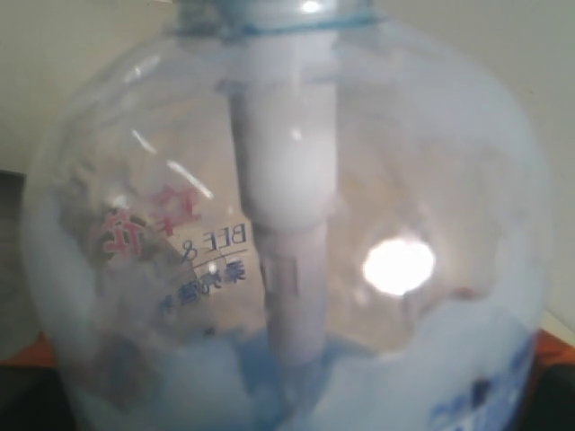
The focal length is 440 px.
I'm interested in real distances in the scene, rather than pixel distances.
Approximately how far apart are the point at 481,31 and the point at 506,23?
0.019m

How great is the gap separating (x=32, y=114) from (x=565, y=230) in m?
0.407

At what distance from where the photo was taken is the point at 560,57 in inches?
12.35

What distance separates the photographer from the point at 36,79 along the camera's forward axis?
37.2 centimetres

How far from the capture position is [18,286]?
216 millimetres

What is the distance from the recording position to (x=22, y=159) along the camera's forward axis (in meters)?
0.290

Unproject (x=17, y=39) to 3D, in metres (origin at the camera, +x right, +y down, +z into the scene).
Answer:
(-0.248, -0.146, 0.413)

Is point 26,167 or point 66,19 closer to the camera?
point 26,167

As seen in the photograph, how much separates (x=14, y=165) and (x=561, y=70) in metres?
0.373

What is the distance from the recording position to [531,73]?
0.330 m

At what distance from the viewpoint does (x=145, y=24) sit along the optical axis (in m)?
0.546

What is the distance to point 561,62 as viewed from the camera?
0.314m

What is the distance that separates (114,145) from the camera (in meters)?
0.290

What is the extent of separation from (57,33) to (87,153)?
24.0cm

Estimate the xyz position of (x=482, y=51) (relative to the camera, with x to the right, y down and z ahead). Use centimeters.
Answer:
(15.5, -11.6, 35.3)

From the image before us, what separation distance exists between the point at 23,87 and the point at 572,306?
1.501 feet

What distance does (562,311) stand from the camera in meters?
0.341

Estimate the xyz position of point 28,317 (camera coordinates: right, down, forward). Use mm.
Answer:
(-120, 55, 207)

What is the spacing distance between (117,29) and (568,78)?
447 millimetres
